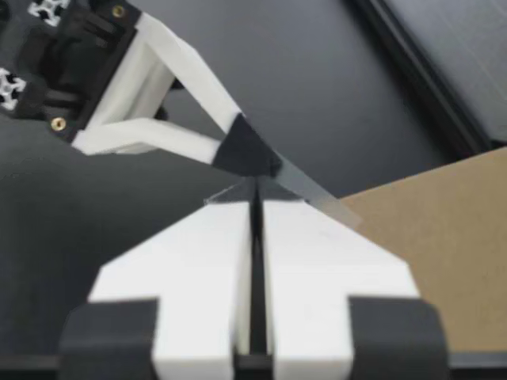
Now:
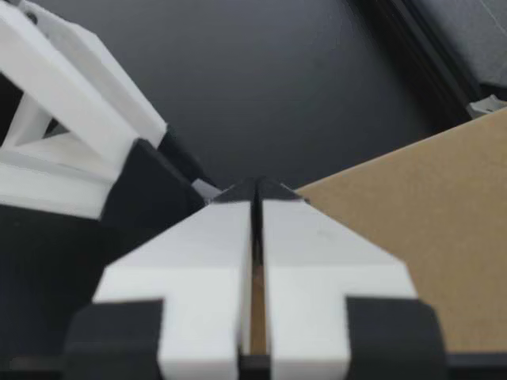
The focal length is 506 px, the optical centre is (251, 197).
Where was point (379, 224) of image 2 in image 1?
[416, 214]
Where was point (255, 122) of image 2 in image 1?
[318, 162]
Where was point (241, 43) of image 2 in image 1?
[307, 105]
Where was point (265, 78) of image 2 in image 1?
[326, 131]
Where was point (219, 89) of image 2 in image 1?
[291, 137]
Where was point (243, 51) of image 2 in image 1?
[309, 111]
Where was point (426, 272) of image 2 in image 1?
[446, 245]
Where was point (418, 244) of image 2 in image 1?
[441, 228]
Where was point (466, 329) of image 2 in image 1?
[472, 280]
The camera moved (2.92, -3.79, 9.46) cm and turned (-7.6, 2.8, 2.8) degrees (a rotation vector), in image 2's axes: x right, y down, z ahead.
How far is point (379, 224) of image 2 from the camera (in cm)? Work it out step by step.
Same point in image 1: (416, 214)
Lens distortion: small
With the camera's turn undone = (416, 214) rotated by (7.6, -2.8, -2.8) degrees = (389, 140)
Shift in y = 140 − 224 = -84 px
Pixels from centre = 140 − 197 = -57 px
Depth = (focal length × move down − pixels from centre × move ahead) / shift = (506 × (-3.79) − (-57) × 9.46) / (-84) = (-1917.74 − (-539.22)) / (-84) = -1378.52 / (-84) = 16.4 cm
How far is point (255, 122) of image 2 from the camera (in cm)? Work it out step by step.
Same point in image 1: (318, 162)
Lens distortion: small
With the camera's turn undone = (318, 162) rotated by (7.6, -2.8, -2.8) degrees = (290, 91)
Shift in x = 290 − 255 = 35 px
Pixels from centre = 290 − 251 = 39 px
Depth = (focal length × move right − pixels from centre × move ahead) / shift = (506 × 2.92 − 39 × 9.46) / 35 = (1477.52 − 368.94) / 35 = 1108.58 / 35 = 31.7 cm
